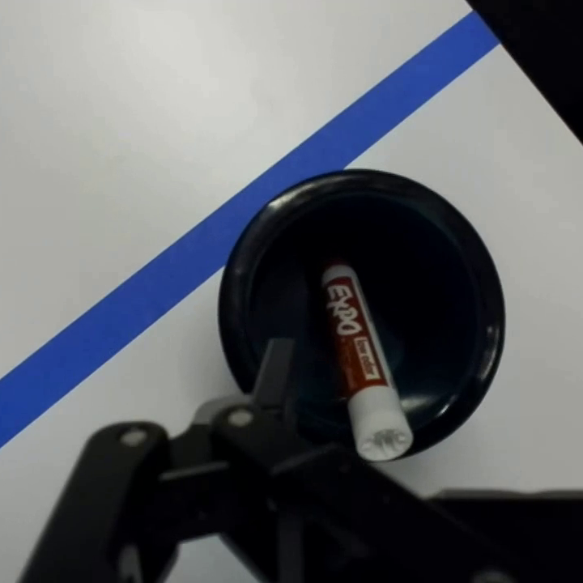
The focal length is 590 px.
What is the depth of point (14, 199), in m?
0.280
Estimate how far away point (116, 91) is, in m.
0.293
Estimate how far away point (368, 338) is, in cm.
22.2
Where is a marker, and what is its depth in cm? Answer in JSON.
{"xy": [361, 356], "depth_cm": 21.5}
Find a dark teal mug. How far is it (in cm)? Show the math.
Pixel: (491, 323)
Endpoints: (247, 226), (484, 395)
Size in the image = √((484 − 247)² + (395 − 226)²) = 291 px
True size ≈ 10.4 cm
Depth = focal length × true size ÷ size in the image = 590 × 10.4 ÷ 291 = 21.1 cm
